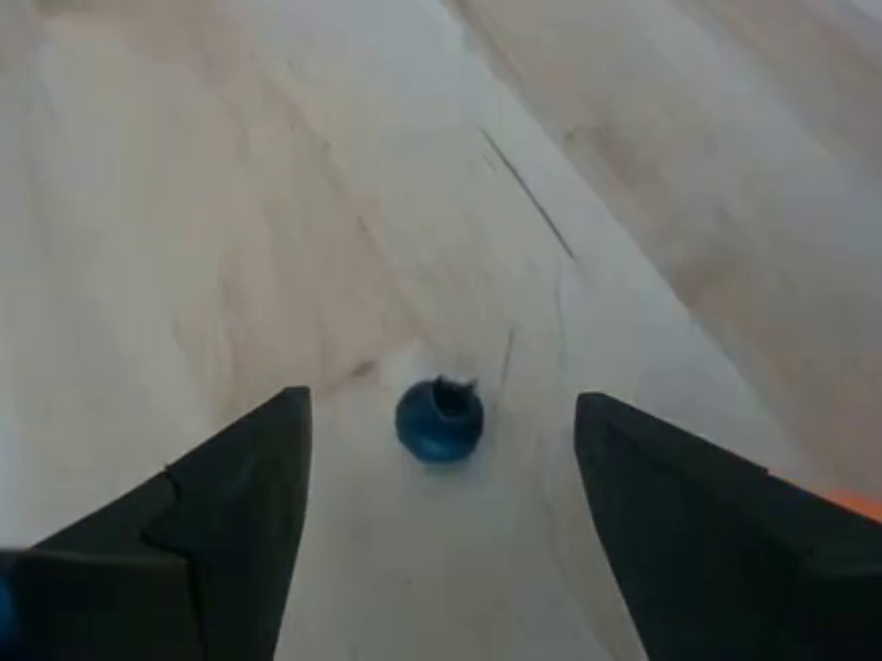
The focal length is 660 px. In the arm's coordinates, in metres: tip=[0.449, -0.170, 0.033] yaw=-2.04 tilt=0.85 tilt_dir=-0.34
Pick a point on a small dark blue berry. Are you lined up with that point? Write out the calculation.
Small dark blue berry: pixel (441, 420)
Going straight down, the gripper lands at: (448, 426)
Error right in the image ~ 0.000 m
Error up in the image ~ 0.001 m
Image right, in the arm's axes = (cos(yaw), sin(yaw)) = (cos(-2.04), sin(-2.04)) = (-0.452, -0.892)
Image up, in the arm's axes = (-sin(yaw), cos(yaw)) = (0.892, -0.452)
Move = error right * image right + error up * image up = 0.000 * (-0.452, -0.892) + 0.001 * (0.892, -0.452) = (0.001, 0.000) m
Goal = tip + move = (0.449, -0.170) + (0.001, 0.000) = (0.450, -0.170) m
Length of the move = sqrt(0.001**2 + 0.000**2) = 0.001 m
Lined up (within 0.02 m)? 0.001 < 0.02, so yes
